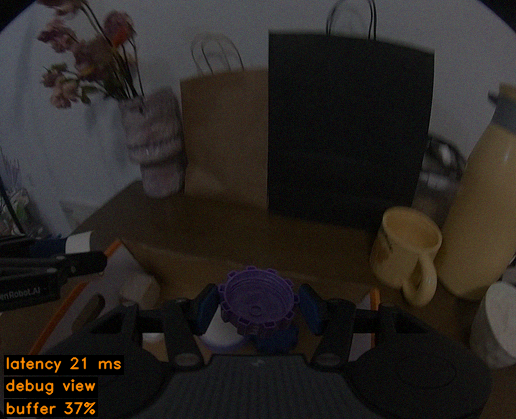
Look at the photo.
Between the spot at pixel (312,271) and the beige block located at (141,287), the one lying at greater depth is the spot at pixel (312,271).
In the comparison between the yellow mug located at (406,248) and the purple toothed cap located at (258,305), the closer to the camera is the purple toothed cap.
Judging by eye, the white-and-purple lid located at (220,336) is 9.9 inches from the camera.
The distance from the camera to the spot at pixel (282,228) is 16.5 inches.
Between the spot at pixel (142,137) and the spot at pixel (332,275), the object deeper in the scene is the spot at pixel (142,137).
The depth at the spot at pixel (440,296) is 10.7 inches.
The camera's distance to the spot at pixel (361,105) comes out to 11.3 inches.
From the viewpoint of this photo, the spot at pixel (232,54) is 14.9 inches away.
